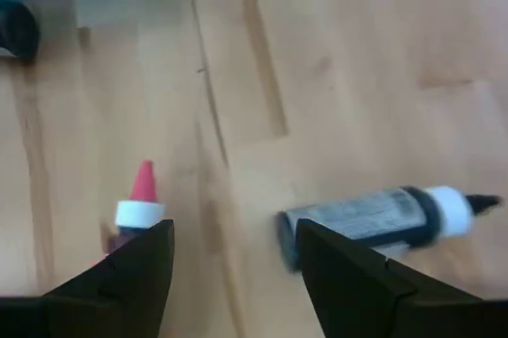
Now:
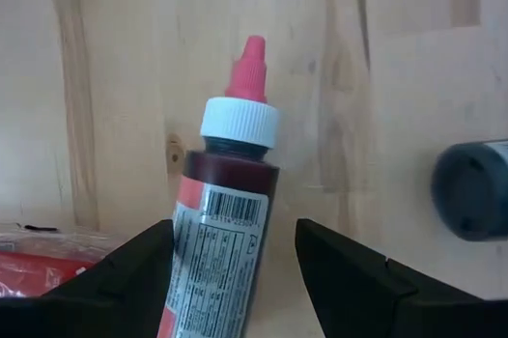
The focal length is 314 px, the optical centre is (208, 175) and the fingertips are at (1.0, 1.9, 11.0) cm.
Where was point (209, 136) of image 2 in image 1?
[120, 225]
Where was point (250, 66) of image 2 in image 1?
[143, 180]
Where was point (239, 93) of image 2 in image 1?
[133, 197]
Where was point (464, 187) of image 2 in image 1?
[285, 238]
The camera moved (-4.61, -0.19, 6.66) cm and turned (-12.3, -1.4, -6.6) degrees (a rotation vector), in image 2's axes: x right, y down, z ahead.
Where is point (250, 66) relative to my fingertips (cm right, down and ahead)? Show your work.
Match in image 1: (143, 180)
Lens distortion: small
Corrected for the turn = (143, 180) rotated by (12.3, 1.4, 6.6) degrees = (153, 105)
Shift in x = 153 - 250 = -97 px
Pixels from centre = 153 - 208 = -55 px
Depth = (focal length * move right - pixels from centre * move ahead) / shift = (314 * (-4.61) - (-55) * 6.66) / (-97) = (-1447.54 - (-366.3)) / (-97) = -1081.24 / (-97) = 11.1 cm
Right of the camera = (x - centre x) * depth / focal length = (250 - 208) * 11.1 / 314 = 1.5 cm
Down from the camera = (y - centre y) * depth / focal length = (66 - 175) * 11.1 / 314 = -3.9 cm
From the fingertips = (right, down, depth) - fingertips = (1.5, -3.9, 11.1) - (1.0, 1.9, 11.0) = (0.5, -5.8, 0.1) cm
Between the fingers? no
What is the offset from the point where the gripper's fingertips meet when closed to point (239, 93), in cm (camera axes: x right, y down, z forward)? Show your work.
Match in image 1: (133, 197)
Lens distortion: small
Corrected for the turn = (133, 197) rotated by (12.3, 1.4, 6.6) degrees = (142, 121)
Shift in x = 142 - 239 = -97 px
Pixels from centre = 142 - 208 = -66 px
Depth = (focal length * move right - pixels from centre * move ahead) / shift = (314 * (-4.61) - (-66) * 6.66) / (-97) = (-1447.54 - (-439.56)) / (-97) = -1007.98 / (-97) = 10.4 cm
Right of the camera = (x - centre x) * depth / focal length = (239 - 208) * 10.4 / 314 = 1.0 cm
Down from the camera = (y - centre y) * depth / focal length = (93 - 175) * 10.4 / 314 = -2.7 cm
From the fingertips = (right, down, depth) - fingertips = (1.0, -2.7, 10.4) - (1.0, 1.9, 11.0) = (0.0, -4.6, -0.6) cm
Between the fingers? no
